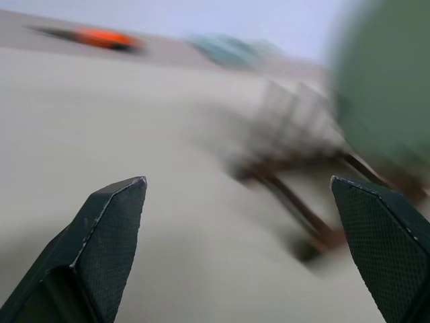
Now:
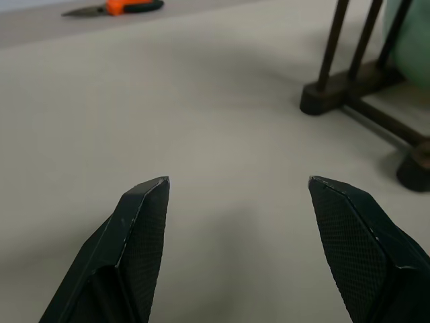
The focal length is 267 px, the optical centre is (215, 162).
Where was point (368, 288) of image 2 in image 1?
on the gripper
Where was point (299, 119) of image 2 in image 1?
[244, 190]
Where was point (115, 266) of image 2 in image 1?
on the gripper
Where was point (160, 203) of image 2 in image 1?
on the gripper
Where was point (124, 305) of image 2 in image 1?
on the gripper
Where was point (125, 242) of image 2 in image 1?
on the gripper
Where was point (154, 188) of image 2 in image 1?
on the gripper
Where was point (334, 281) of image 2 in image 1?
on the gripper
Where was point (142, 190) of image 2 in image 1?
on the gripper
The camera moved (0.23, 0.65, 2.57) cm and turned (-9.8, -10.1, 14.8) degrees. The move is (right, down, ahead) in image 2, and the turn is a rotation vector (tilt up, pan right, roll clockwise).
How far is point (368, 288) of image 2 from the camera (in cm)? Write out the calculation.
In image 1: it moves with the camera, so can't triangulate
Depth ≈ 6.5 cm
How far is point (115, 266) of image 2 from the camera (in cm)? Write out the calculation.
In image 1: it moves with the camera, so can't triangulate
Depth ≈ 5.8 cm
